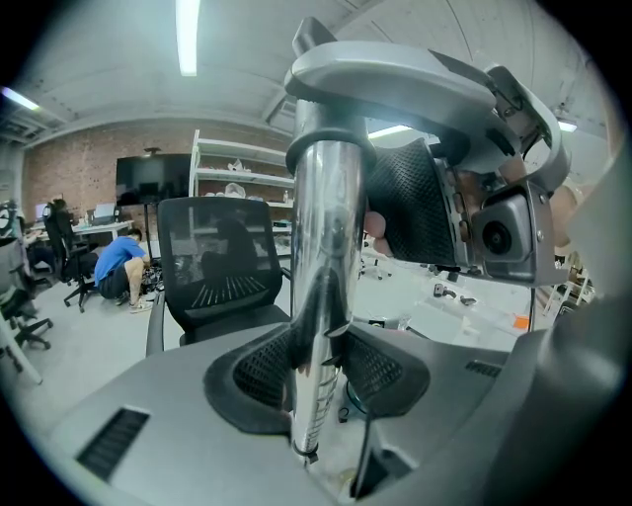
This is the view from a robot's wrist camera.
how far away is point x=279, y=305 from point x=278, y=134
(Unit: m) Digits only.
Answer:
3.45
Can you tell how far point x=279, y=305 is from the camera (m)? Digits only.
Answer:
1.52
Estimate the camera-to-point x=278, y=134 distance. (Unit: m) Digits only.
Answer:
2.81
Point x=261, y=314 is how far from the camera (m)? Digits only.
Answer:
0.69
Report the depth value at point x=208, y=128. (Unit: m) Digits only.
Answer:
2.01
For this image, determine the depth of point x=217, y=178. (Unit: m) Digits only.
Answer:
2.34
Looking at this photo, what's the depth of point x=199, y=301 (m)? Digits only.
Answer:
0.50
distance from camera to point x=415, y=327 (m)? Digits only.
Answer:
1.20
